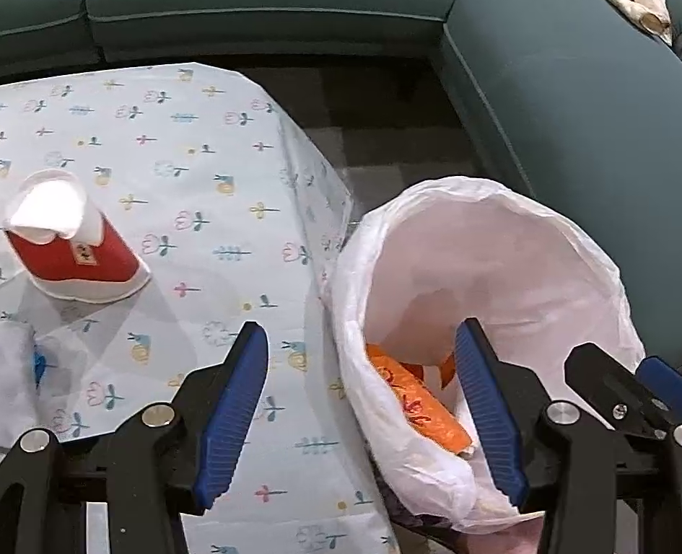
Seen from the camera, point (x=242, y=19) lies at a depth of 653 mm.
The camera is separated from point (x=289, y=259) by 300 mm.
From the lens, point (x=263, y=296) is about 284 mm away.
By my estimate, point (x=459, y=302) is 459 mm from the camera.
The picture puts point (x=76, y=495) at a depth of 72 mm.
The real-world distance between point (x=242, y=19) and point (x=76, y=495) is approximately 764 mm.
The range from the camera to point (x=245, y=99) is 360 mm.
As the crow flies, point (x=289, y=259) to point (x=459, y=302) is 229 mm.
